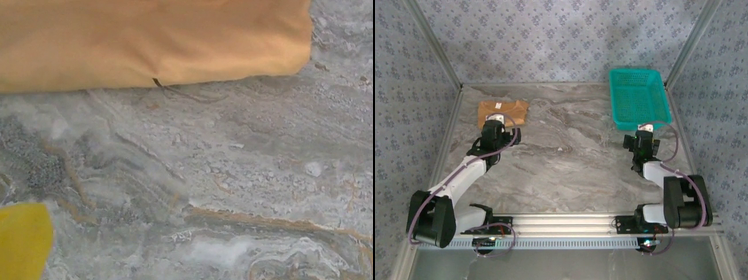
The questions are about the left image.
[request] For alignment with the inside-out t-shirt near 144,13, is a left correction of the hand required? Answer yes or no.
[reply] Yes
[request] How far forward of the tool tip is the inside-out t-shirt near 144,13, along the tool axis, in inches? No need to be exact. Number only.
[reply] 8
